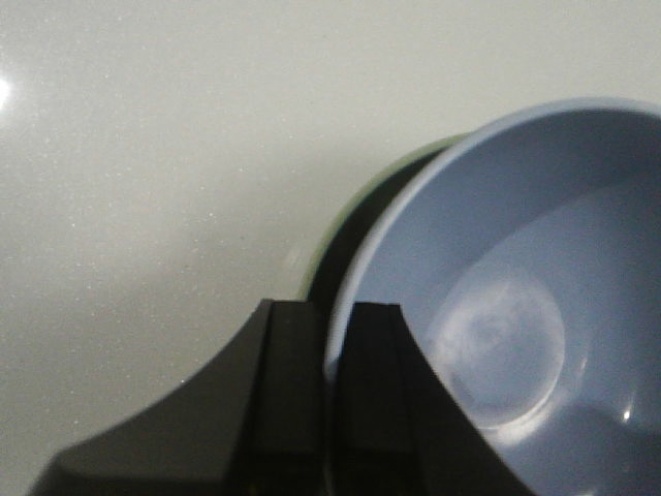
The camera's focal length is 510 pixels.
Question: depth from camera for the spot at (120,398)
Answer in millimetres. No need to be exact. Answer in JSON.
Answer: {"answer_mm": 185}

Question: depth from camera for the spot at (634,301)
Answer in millimetres. No need to be exact. Answer in JSON.
Answer: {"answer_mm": 160}

Question: depth from camera for the spot at (54,464)
Answer in millimetres. No need to be exact. Answer in JSON.
Answer: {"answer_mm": 61}

Question: depth from camera for the spot at (604,401)
Answer in millimetres. No need to be exact. Answer in JSON.
Answer: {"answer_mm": 163}

